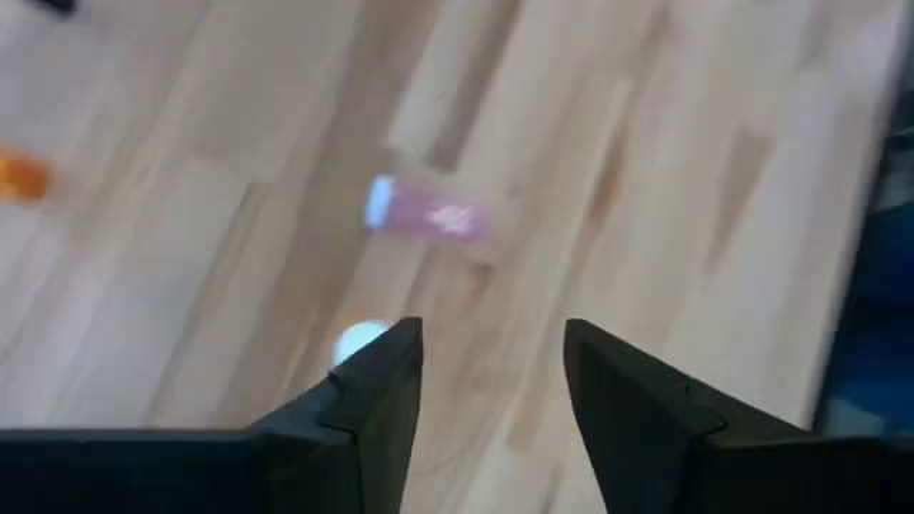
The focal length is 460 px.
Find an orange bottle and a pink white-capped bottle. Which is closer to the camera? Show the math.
Orange bottle: pixel (23, 170), depth ≈ 20.4 cm
Pink white-capped bottle: pixel (407, 209), depth ≈ 26.0 cm
Depths: 20.4 < 26.0
Closer: orange bottle
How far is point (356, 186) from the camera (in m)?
0.25
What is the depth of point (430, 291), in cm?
26.2
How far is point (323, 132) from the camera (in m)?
0.25
